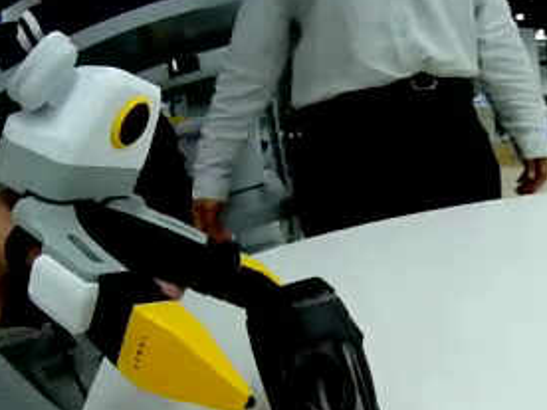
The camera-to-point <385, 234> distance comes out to 53 cm.
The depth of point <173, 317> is 13 cm.
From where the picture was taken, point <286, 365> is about 17 cm away.
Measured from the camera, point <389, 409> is 22 cm away.
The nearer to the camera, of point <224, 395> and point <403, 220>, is point <224, 395>.
